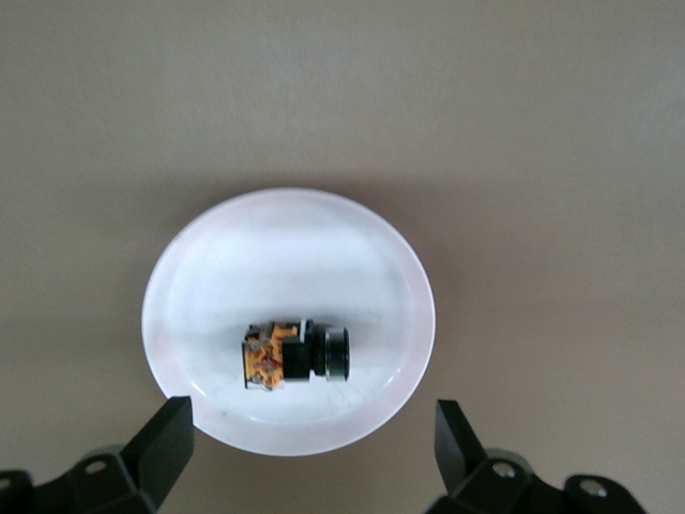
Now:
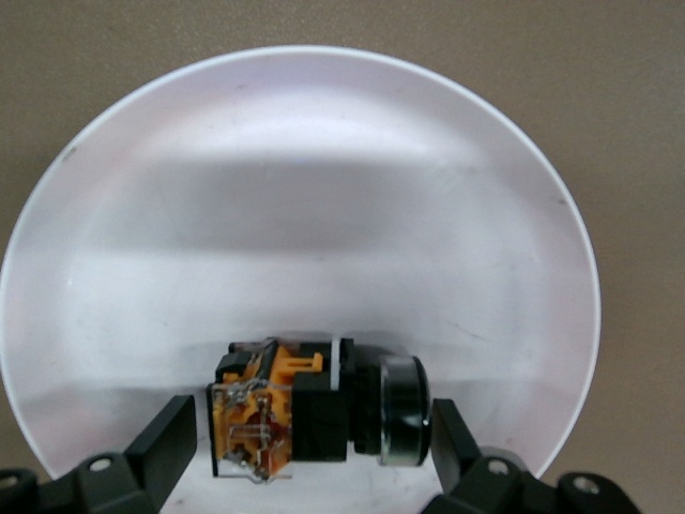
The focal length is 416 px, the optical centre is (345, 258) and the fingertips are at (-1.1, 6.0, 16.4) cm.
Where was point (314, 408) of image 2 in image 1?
[293, 352]
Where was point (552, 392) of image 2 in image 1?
[419, 345]
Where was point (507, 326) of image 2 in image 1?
[395, 311]
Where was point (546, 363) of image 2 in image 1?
[415, 330]
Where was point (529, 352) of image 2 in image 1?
[408, 325]
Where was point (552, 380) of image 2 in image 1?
[419, 338]
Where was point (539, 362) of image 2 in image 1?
[413, 330]
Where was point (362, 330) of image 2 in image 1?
[317, 315]
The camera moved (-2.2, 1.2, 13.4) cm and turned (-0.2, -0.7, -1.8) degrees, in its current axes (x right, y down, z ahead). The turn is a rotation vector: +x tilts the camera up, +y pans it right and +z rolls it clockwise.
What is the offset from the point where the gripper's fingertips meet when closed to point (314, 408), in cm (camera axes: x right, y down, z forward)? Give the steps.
Same point in image 1: (293, 352)
Lens distortion: small
Corrected for the turn = (293, 352) rotated by (0.2, 0.7, 1.8) degrees = (295, 349)
Parallax in y = 349 − 408 = -59 px
Pixels from centre = 349 − 258 = 91 px
Depth = (focal length × move down − pixels from centre × move ahead) / parallax = (416 × 1.2 − 91 × 13.4) / (-59) = (499.2 − 1219.4) / (-59) = -720.2 / (-59) = 12.2 cm
Right of the camera = (x − centre x) × depth / focal length = (314 − 345) × 12.2 / 416 = -0.9 cm
Down from the camera = (y − centre y) × depth / focal length = (408 − 258) × 12.2 / 416 = 4.4 cm
From the fingertips = (right, down, depth) − fingertips = (-0.9, 4.4, 12.2) − (-1.1, 6.0, 16.4) = (0.2, -1.6, -4.2) cm
Between the fingers? no
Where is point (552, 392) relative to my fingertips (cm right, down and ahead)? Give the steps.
Same point in image 1: (419, 345)
Lens distortion: small
Corrected for the turn = (419, 345) rotated by (0.2, 0.7, 1.8) degrees = (421, 346)
Parallax in x = 421 − 552 = -131 px
Pixels from centre = 421 − 345 = 76 px
Depth = (focal length × move right − pixels from centre × move ahead) / parallax = (416 × (-2.2) − 76 × 13.4) / (-131) = (-915.2 − 1018.4) / (-131) = -1933.6 / (-131) = 14.8 cm
Right of the camera = (x − centre x) × depth / focal length = (552 − 345) × 14.8 / 416 = 7.4 cm
Down from the camera = (y − centre y) × depth / focal length = (392 − 258) × 14.8 / 416 = 4.8 cm
From the fingertips = (right, down, depth) − fingertips = (7.4, 4.8, 14.8) − (-1.1, 6.0, 16.4) = (8.5, -1.2, -1.6) cm
Between the fingers? no
